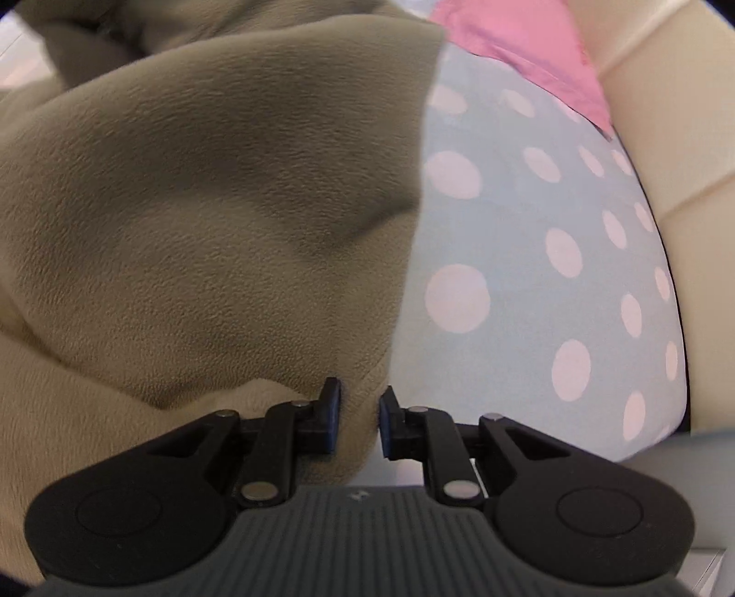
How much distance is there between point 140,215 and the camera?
102 mm

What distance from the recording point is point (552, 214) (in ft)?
1.210

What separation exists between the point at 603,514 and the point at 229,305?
0.429ft

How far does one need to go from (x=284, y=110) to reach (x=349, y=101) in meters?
0.024

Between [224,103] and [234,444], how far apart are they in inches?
4.08

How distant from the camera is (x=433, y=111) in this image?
356 mm

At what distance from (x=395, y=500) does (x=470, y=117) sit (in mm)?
448

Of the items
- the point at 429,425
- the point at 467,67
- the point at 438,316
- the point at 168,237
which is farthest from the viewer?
the point at 467,67

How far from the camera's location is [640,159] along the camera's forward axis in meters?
0.556

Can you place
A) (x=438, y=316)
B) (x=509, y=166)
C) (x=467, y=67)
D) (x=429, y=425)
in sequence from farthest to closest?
(x=467, y=67) > (x=509, y=166) > (x=438, y=316) > (x=429, y=425)

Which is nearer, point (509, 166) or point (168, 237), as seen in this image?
point (168, 237)

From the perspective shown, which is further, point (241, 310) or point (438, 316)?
point (438, 316)

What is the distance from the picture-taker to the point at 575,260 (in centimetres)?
35.9

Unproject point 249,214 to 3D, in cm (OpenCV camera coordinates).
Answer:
(-4.3, -3.5, 11.8)

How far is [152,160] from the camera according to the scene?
0.093m

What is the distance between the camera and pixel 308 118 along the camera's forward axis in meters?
0.106

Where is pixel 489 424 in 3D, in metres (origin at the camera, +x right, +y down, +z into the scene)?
(0.033, 0.030, 0.083)

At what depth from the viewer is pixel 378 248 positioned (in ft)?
0.458

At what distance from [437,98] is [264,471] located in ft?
1.452

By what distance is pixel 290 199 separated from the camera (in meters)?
0.121

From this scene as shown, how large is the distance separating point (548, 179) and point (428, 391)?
0.342 m

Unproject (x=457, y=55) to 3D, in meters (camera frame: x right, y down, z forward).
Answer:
(0.149, -0.417, 0.435)

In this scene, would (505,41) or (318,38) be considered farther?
(505,41)
